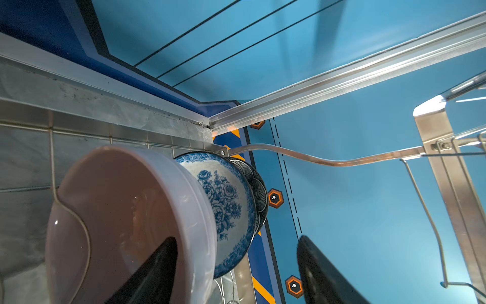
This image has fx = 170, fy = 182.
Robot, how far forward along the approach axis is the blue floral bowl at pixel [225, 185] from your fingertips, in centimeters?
10.9 centimeters from the fingertips.
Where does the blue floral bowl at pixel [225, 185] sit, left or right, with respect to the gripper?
Left, as far as I can tell.
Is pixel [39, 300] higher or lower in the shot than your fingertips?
In the shot, pixel [39, 300] appears lower than the fingertips.
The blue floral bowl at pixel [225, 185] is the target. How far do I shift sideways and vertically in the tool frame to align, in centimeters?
Move the gripper 1.7 centimeters left and 4.5 centimeters down.
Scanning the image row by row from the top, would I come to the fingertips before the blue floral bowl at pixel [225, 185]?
No.
